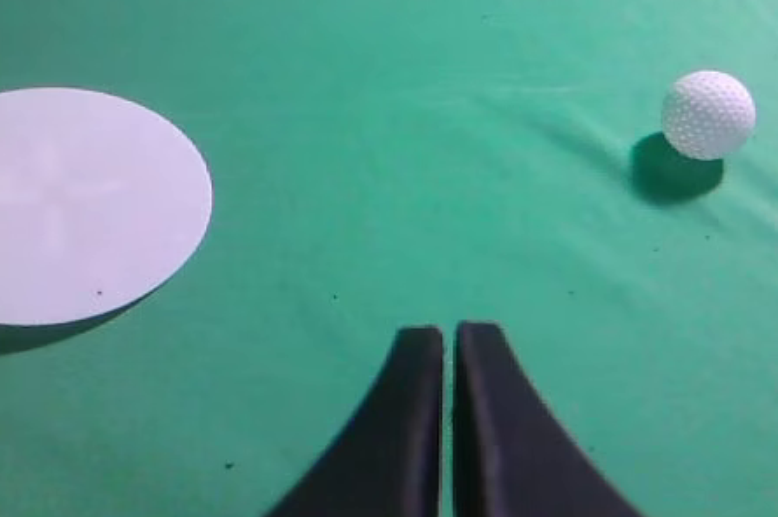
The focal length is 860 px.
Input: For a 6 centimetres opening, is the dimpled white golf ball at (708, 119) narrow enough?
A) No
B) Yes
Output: B)
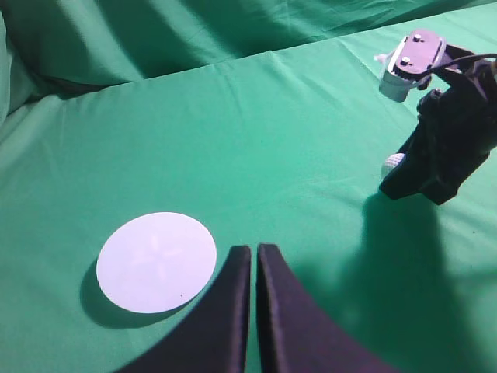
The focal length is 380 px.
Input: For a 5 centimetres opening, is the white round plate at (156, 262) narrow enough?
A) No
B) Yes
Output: A)
